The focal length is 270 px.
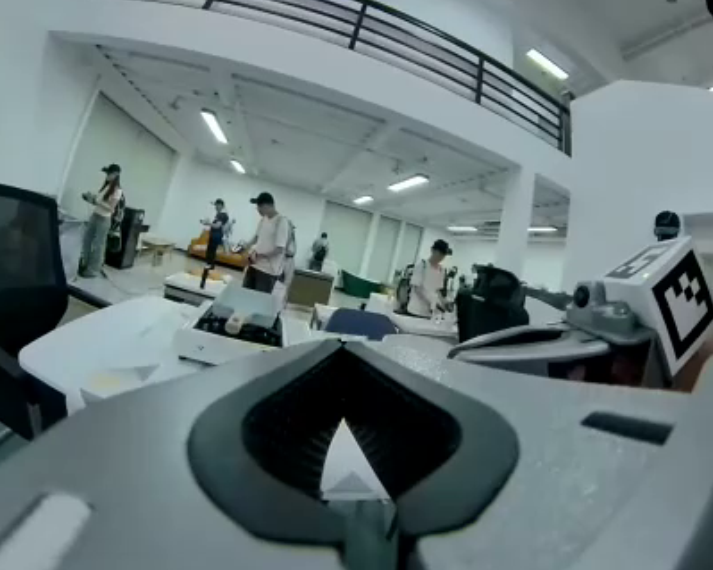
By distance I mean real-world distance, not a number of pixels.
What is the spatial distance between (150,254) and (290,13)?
17.722ft

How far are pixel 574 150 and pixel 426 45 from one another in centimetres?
234.9

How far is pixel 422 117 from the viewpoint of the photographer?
2084 mm

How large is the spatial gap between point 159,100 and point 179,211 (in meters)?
2.67

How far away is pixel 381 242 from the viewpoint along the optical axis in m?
5.80

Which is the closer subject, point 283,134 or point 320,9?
point 320,9

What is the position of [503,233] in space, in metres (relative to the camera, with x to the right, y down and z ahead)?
(1.628, -0.510, 2.778)

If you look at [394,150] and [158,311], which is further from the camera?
[394,150]

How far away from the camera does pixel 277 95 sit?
8.197 ft

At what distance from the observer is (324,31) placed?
73.41 inches

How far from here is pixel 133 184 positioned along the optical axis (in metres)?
3.91

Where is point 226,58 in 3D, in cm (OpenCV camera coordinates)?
(-108.8, -179.6, 155.5)

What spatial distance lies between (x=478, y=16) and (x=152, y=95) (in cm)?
502.4

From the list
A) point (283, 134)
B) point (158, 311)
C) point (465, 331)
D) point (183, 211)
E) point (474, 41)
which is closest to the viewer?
point (158, 311)

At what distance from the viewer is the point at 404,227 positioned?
5722 mm

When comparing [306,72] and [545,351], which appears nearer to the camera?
[545,351]

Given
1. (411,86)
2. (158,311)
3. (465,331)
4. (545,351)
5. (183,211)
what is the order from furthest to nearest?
(183,211)
(411,86)
(465,331)
(158,311)
(545,351)

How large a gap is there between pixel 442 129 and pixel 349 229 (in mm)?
3815

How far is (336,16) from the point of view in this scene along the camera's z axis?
5.940 feet

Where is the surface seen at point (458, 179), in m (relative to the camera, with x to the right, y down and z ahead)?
(1.702, -1.665, 4.060)

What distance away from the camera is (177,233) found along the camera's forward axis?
5397 mm

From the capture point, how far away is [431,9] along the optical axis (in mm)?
2137

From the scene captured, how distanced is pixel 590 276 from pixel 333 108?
349.6cm
